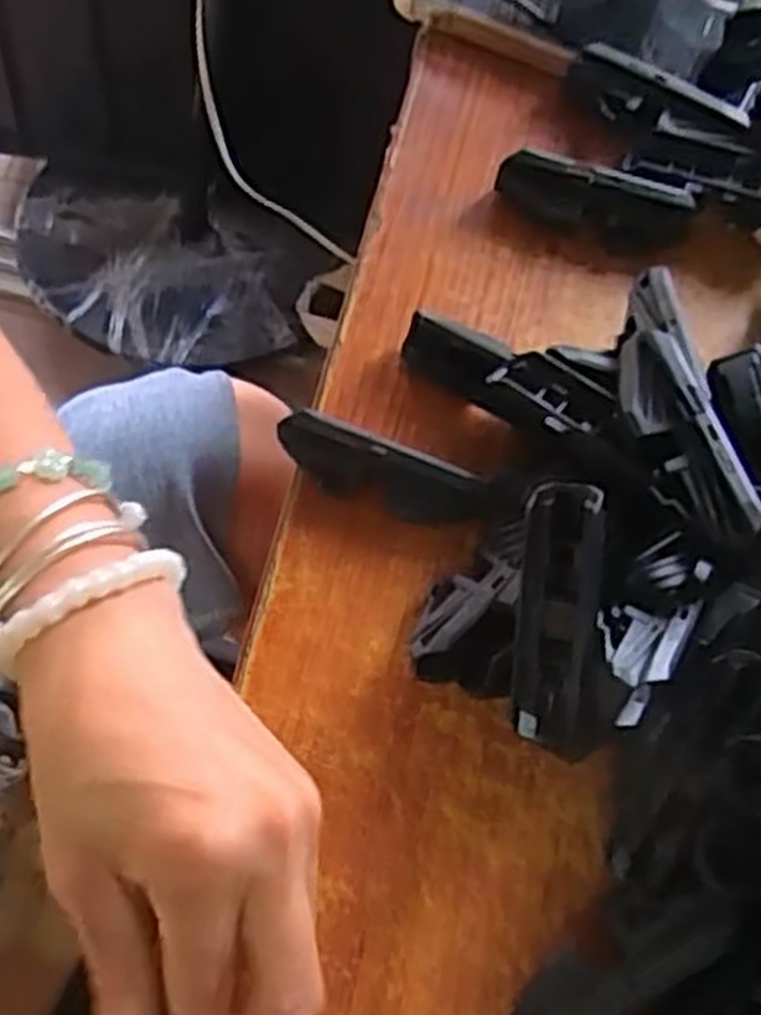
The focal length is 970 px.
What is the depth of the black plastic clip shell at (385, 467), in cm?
31.6
